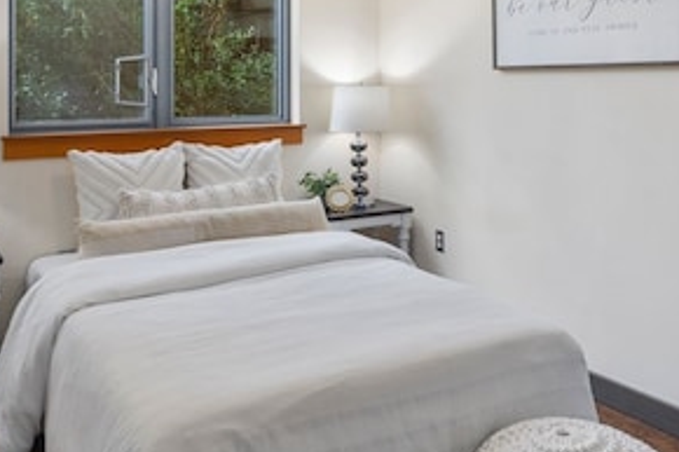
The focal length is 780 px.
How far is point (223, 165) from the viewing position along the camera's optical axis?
3693mm

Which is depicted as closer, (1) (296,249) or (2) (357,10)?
(1) (296,249)

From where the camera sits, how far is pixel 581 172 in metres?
3.22

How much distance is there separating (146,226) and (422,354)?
1486 millimetres

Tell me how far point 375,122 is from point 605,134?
1.32 m

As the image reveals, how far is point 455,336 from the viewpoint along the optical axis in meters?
2.17

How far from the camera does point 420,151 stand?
4179mm

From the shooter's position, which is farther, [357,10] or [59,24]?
[357,10]

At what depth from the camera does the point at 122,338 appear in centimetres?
221

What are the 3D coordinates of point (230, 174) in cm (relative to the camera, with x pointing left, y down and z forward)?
(52, -25, 369)

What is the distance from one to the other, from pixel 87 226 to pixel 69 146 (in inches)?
24.7

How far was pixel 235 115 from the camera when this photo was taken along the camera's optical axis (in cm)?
410

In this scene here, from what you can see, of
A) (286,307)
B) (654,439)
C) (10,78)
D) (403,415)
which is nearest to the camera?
(403,415)

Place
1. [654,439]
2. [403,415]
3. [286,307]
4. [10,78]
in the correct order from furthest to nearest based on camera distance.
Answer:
1. [10,78]
2. [654,439]
3. [286,307]
4. [403,415]

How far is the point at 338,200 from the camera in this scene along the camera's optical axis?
414 centimetres

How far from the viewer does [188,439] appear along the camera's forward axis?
1.73 meters

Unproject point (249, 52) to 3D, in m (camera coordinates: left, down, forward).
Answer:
(0.48, -0.93, 4.12)

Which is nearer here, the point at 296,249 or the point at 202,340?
the point at 202,340

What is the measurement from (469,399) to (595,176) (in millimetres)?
1455

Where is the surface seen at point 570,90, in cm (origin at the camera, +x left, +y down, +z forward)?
(-97, -57, 323)

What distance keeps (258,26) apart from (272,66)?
226mm

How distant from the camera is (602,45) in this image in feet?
9.97

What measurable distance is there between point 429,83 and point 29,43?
6.48ft
